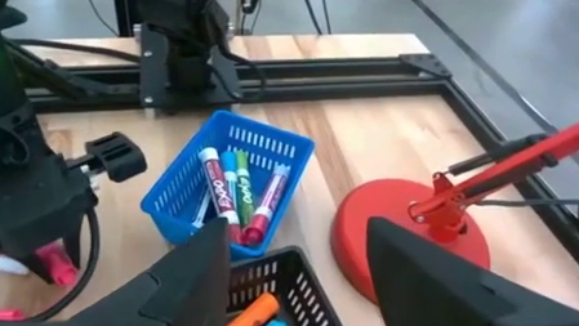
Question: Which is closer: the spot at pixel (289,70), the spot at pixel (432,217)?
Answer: the spot at pixel (432,217)

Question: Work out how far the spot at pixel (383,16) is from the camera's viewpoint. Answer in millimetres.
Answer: 2834 millimeters

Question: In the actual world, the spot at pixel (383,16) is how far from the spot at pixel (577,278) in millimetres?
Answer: 2667 millimeters

